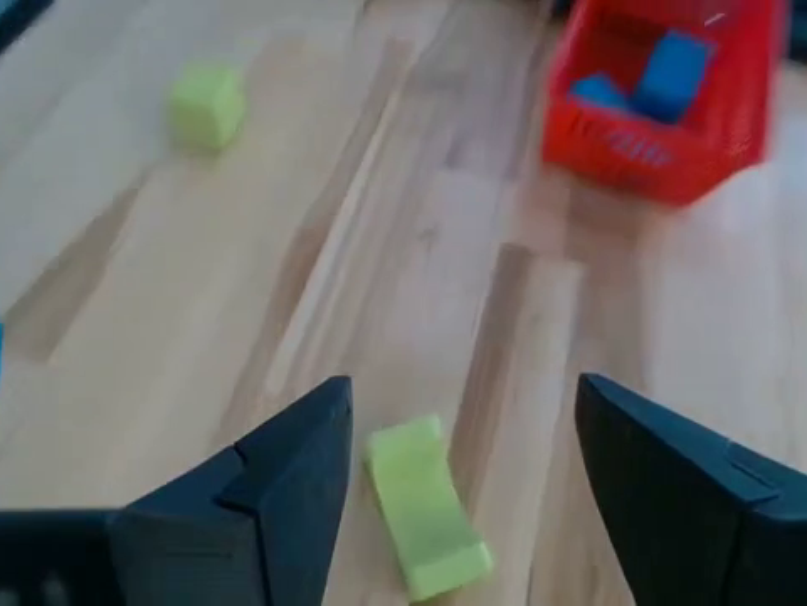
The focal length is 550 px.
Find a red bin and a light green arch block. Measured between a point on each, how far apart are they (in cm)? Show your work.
Red bin: pixel (651, 155), depth: about 28.6 cm
Light green arch block: pixel (422, 514), depth: about 21.4 cm
Difference across the image: about 20.1 cm
Depth difference = 28.6 - 21.4 = 7.2 cm
Distance = sqrt(difference across the image^2 + depth difference^2) = sqrt(20.1^2 + 7.2^2) = 21.4 cm
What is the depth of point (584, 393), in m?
0.103
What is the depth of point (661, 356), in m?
0.270
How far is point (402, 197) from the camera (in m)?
0.300
